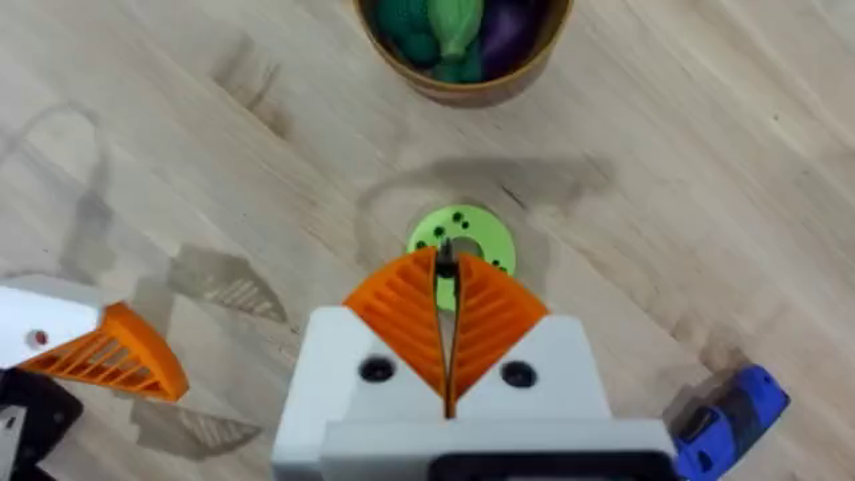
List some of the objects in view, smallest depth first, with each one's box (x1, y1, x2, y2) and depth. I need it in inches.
purple toy eggplant: [480, 0, 546, 80]; 14.0 in
green toy vegetable: [432, 40, 484, 84]; 14.2 in
green disc with holes: [407, 204, 516, 311]; 15.8 in
wooden bowl: [354, 0, 573, 107]; 16.0 in
blue toy car: [675, 365, 790, 481]; 16.2 in

